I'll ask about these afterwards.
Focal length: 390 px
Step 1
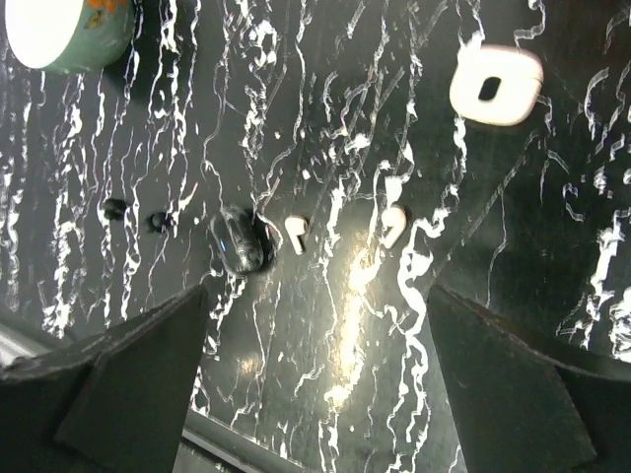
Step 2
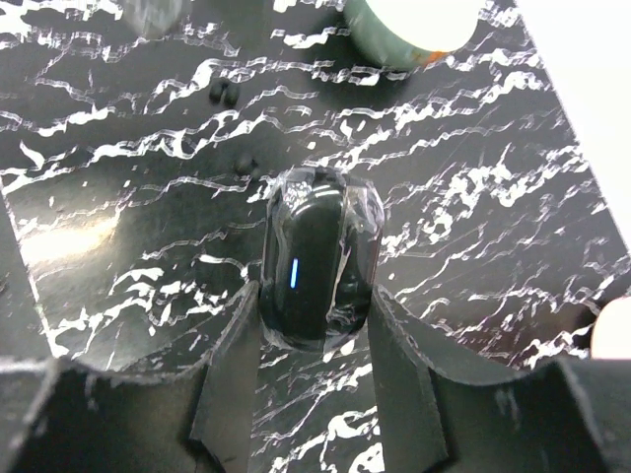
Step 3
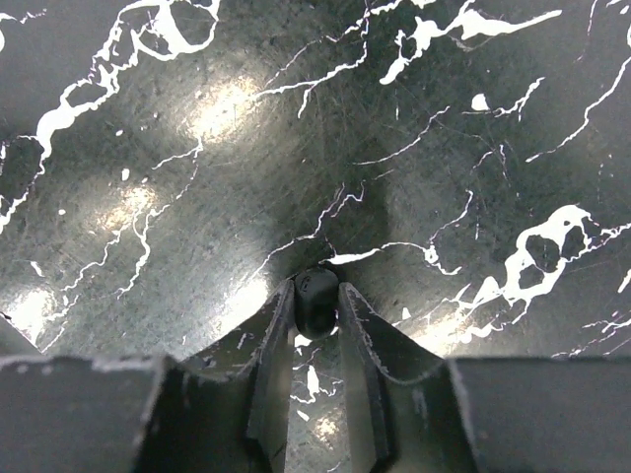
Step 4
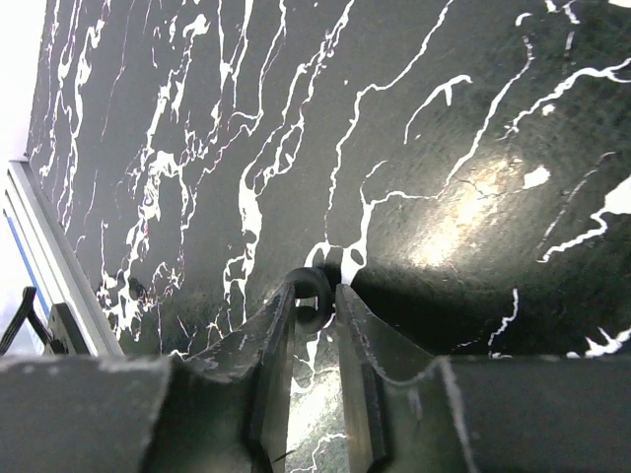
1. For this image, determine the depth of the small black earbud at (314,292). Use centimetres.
15.1 centimeters
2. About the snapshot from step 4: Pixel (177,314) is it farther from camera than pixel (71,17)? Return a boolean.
false
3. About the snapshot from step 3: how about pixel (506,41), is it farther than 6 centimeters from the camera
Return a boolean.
true
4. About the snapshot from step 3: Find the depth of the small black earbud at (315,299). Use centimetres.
14.3 centimeters
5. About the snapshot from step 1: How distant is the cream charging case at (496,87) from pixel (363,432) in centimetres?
27.6 centimeters
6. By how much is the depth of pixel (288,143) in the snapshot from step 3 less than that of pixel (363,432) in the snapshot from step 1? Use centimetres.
17.3 centimeters
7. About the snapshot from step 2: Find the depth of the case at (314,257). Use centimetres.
12.3 centimeters
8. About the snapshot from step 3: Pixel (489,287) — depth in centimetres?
15.1 centimeters
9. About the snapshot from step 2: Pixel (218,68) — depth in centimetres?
37.1 centimeters
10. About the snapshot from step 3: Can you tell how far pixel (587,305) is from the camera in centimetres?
15.2 centimeters
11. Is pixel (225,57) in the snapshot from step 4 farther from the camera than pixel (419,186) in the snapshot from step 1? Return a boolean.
false
